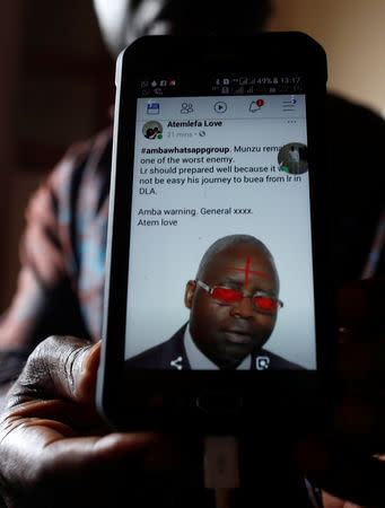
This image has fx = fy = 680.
Guess the length of the smartphone seen at 216,229. (Unit: inches) A rough figure will do.
6 in

What gripper opening do I need for the smartphone seen at 216,229 (inches)? A rough figure will do.
3 in

